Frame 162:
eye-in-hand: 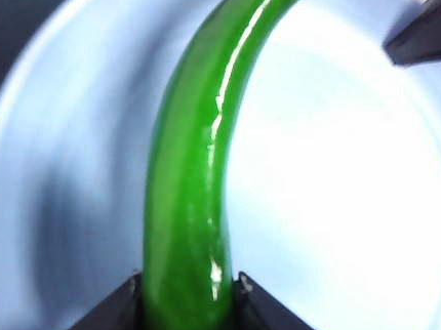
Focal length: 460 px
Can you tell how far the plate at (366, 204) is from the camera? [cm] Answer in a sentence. The plate at (366, 204) sits 20.8cm from the camera.
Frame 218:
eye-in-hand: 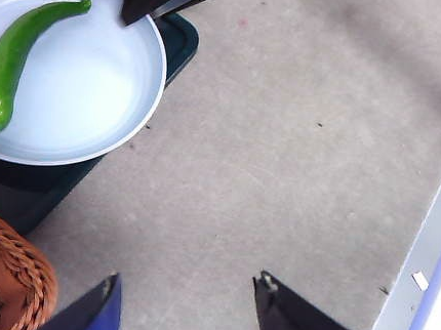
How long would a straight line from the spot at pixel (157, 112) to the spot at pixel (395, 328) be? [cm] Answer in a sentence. From the spot at pixel (157, 112) to the spot at pixel (395, 328) it is 27.6cm.
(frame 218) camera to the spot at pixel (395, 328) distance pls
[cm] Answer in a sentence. The photo places the spot at pixel (395, 328) at a depth of 39.1cm.
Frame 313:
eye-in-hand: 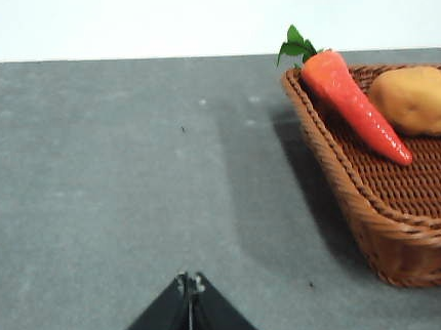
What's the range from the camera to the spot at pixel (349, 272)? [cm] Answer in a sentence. The distance between the lens and the spot at pixel (349, 272) is 31.6cm.
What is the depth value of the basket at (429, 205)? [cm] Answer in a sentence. The basket at (429, 205) sits 36.8cm from the camera.
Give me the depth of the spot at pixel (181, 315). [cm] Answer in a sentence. The spot at pixel (181, 315) is at a depth of 10.5cm.
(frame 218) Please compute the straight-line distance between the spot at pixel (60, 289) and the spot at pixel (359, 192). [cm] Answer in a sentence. Measured point to point, the spot at pixel (60, 289) and the spot at pixel (359, 192) are 27.6cm apart.
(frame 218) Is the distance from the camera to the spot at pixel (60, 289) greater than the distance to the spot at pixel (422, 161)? No
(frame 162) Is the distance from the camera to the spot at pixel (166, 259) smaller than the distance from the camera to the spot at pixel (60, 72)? Yes
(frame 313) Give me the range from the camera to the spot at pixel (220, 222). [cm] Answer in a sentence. Relative to the camera, the spot at pixel (220, 222) sits at a depth of 36.1cm.
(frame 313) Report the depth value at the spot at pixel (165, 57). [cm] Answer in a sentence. The z-distance from the camera to the spot at pixel (165, 57) is 74.8cm.
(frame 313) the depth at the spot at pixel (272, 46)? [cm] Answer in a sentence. The distance from the camera to the spot at pixel (272, 46) comes out to 77.0cm.
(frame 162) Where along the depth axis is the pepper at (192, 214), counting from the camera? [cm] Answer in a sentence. The depth of the pepper at (192, 214) is 11.4cm.
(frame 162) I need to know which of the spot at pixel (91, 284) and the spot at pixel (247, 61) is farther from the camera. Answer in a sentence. Looking at the spot at pixel (91, 284) and the spot at pixel (247, 61), the one further back is the spot at pixel (91, 284).
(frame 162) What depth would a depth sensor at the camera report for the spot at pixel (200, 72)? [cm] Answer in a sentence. The camera sees the spot at pixel (200, 72) at a depth of 12.6cm.
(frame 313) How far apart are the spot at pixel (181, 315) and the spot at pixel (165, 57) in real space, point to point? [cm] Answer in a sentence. A straight line from the spot at pixel (181, 315) to the spot at pixel (165, 57) would be 67.9cm long.
